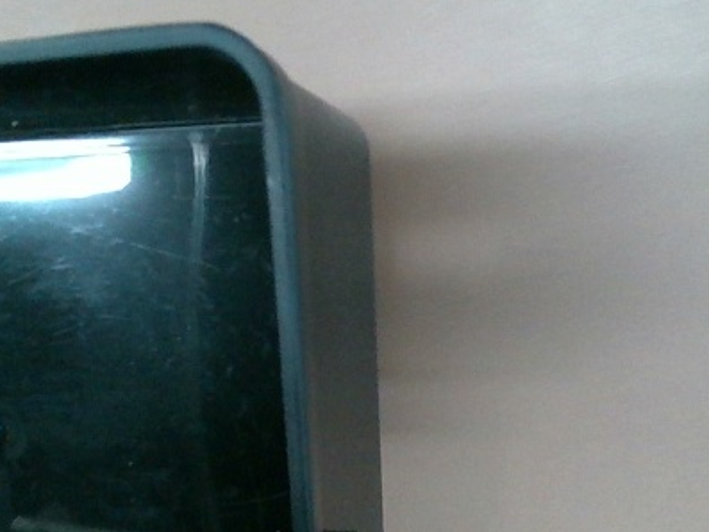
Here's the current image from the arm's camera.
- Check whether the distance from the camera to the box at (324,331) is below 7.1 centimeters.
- No.
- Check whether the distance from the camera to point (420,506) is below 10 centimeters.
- No.
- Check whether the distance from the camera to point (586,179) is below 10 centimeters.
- No.
